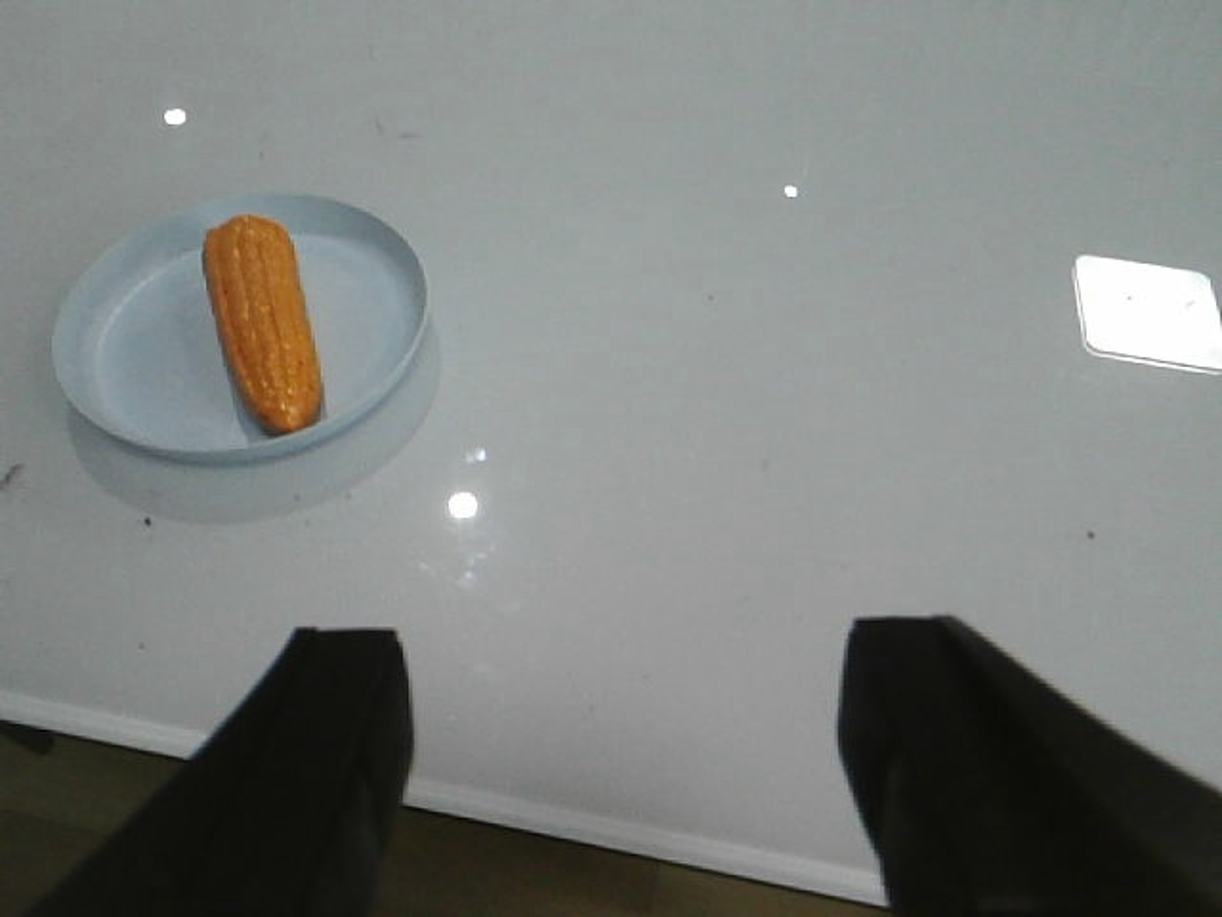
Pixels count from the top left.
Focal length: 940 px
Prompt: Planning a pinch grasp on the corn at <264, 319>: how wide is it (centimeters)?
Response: The corn at <264, 319> is roughly 4.3 cm across.

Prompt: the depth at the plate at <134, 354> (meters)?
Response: In this image, the depth of the plate at <134, 354> is roughly 0.494 m.

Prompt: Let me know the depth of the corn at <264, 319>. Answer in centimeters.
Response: The z-distance from the camera to the corn at <264, 319> is 45.9 cm.

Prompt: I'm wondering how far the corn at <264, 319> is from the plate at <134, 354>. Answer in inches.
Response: A string stretched from the plate at <134, 354> to the corn at <264, 319> would measure 3.5 in.

